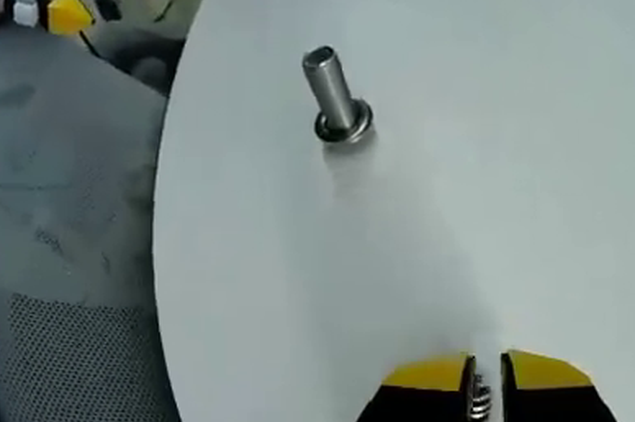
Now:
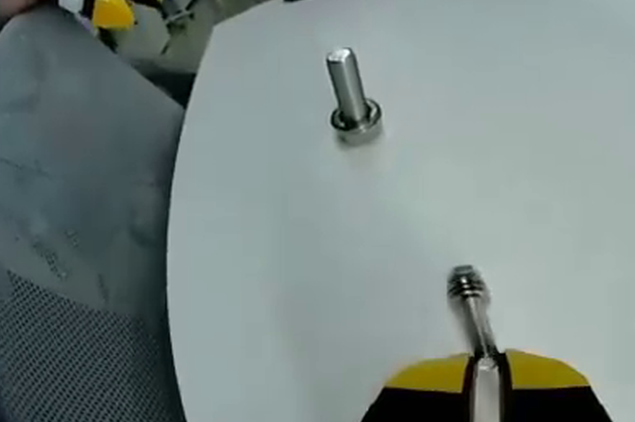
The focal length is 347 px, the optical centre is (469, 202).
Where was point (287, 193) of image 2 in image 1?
[271, 211]
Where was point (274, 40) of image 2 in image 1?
[263, 13]
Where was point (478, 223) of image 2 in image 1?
[480, 259]
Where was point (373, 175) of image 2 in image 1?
[364, 194]
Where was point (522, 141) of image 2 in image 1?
[536, 154]
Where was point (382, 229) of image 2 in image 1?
[373, 262]
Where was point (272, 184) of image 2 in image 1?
[255, 198]
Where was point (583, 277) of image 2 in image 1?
[590, 326]
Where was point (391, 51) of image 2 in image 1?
[390, 29]
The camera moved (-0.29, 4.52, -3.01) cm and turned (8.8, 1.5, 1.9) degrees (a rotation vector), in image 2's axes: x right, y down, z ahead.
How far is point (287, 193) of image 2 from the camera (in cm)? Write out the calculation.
Match in image 1: (271, 211)
Lens distortion: too large to triangulate
Estimated depth ≈ 21.6 cm
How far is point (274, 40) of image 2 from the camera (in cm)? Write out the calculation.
Match in image 1: (263, 13)
Lens distortion: too large to triangulate
Estimated depth ≈ 35.2 cm
